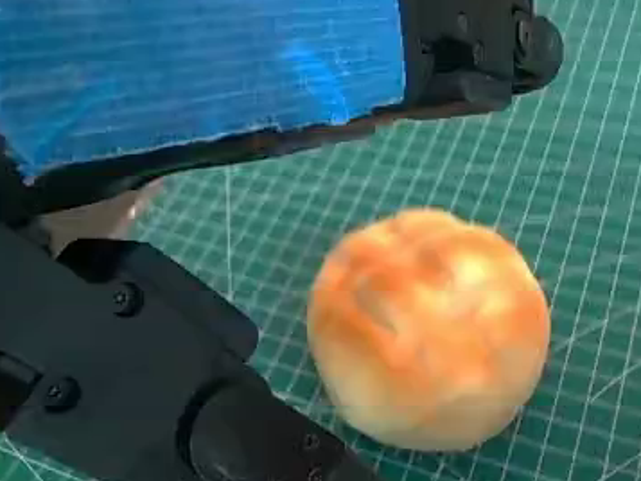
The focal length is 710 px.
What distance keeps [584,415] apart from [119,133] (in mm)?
199

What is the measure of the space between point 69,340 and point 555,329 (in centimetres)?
19.7

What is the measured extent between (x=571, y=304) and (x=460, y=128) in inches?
3.95

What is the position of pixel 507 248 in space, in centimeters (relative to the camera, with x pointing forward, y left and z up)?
(21.6, -5.8, -0.3)

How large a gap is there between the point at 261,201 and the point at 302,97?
0.227 m

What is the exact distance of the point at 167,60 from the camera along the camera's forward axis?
0.068 metres

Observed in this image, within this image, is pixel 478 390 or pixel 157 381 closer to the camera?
pixel 157 381

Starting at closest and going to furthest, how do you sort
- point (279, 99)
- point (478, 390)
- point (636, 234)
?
point (279, 99), point (478, 390), point (636, 234)

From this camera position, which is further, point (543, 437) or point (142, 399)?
point (543, 437)

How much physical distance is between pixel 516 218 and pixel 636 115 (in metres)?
0.079

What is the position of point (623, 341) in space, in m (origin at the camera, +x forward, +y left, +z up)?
(0.234, -0.105, -0.035)

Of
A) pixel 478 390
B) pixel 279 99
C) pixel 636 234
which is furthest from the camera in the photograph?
pixel 636 234

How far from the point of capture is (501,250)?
0.699ft

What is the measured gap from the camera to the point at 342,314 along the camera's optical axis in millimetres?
213

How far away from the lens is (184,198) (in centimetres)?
31.3

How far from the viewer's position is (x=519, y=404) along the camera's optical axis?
0.207 m

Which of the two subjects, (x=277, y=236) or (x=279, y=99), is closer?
(x=279, y=99)

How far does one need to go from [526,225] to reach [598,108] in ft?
0.245

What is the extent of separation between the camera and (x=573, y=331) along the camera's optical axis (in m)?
0.240

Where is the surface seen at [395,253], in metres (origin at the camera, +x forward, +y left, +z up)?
(0.212, -0.023, -0.004)

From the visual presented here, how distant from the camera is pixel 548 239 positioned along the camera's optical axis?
10.44 inches

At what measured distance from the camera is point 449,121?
312 mm

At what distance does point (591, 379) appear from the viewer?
0.228m
